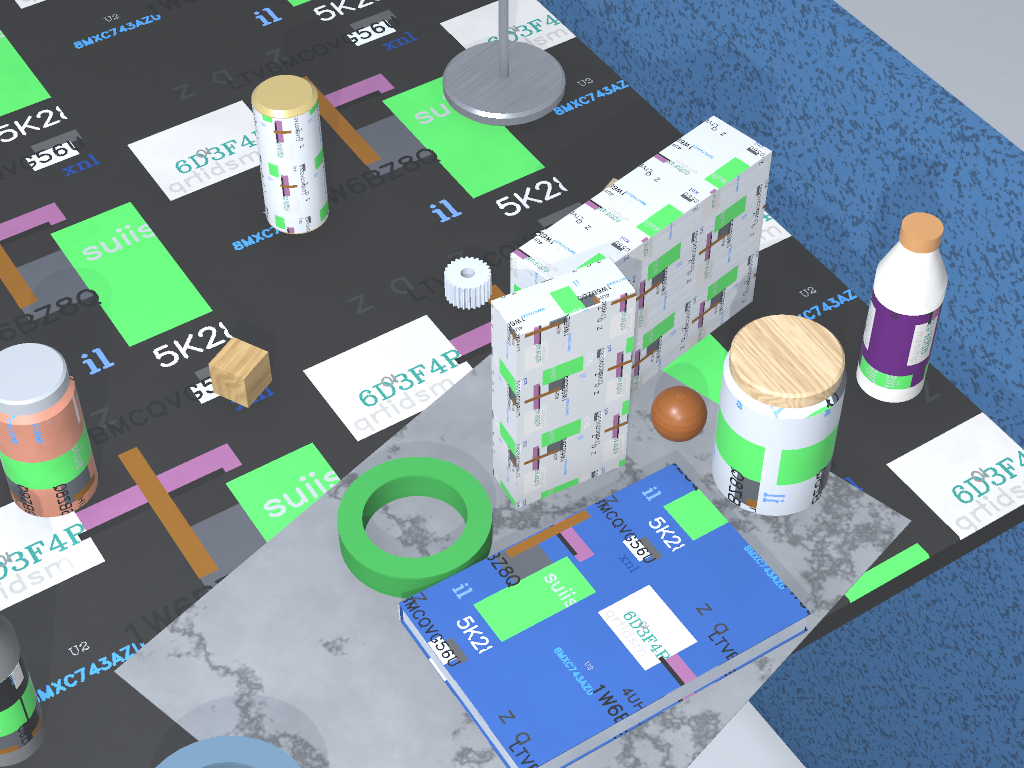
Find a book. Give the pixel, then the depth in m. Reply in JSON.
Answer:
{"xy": [602, 621], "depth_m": 1.317}

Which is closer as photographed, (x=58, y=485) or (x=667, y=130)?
(x=58, y=485)

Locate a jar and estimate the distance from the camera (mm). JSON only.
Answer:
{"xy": [43, 433], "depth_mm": 1334}

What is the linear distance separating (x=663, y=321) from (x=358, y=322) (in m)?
0.253

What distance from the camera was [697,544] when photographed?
1.362 metres

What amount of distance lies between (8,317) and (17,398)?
0.250m

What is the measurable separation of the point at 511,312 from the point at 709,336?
0.291 metres

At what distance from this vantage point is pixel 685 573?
4.411ft

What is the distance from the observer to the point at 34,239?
1607 mm

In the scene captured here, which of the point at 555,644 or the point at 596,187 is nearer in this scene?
the point at 555,644

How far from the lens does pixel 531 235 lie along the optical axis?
1.610 m

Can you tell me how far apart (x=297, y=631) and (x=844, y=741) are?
3.311ft

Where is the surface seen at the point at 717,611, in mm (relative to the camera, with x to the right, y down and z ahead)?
(142, 158, 1323)

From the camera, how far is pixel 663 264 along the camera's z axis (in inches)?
55.49

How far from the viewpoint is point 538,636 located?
130.9 cm

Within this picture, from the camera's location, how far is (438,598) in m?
1.330

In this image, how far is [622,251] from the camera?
1.362 m

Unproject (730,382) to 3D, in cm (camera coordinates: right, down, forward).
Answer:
(15.3, -0.1, 133.9)

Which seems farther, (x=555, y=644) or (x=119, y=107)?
(x=119, y=107)
